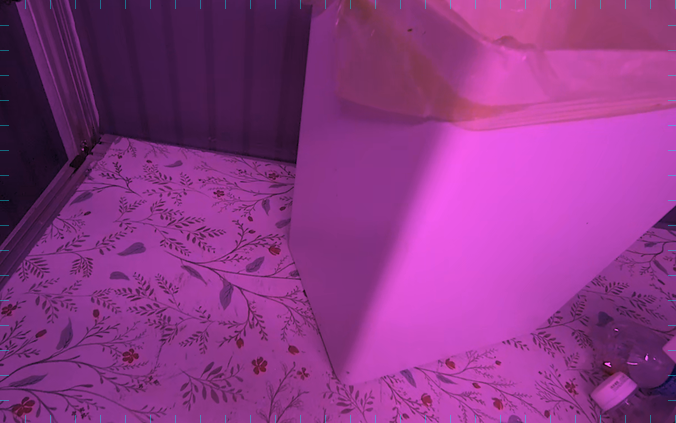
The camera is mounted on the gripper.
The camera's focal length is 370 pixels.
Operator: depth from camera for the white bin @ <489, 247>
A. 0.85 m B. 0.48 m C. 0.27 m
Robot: C.
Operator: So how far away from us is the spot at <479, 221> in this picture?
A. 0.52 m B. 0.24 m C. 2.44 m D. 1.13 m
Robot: B.
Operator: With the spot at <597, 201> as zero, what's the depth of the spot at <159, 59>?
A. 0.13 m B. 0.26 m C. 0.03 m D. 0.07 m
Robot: B.
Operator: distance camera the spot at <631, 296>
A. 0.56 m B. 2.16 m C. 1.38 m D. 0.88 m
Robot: A.
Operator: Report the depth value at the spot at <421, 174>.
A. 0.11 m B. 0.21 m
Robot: B.
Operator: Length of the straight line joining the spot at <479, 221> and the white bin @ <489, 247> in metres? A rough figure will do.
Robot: 0.04 m
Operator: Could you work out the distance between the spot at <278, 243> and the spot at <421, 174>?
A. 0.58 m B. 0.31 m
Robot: B.
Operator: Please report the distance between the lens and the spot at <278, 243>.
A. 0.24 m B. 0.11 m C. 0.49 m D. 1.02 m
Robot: C.
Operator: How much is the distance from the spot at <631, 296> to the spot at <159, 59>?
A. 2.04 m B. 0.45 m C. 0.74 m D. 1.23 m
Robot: C.
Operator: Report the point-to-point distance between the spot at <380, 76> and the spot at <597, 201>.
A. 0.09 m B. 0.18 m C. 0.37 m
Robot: B.
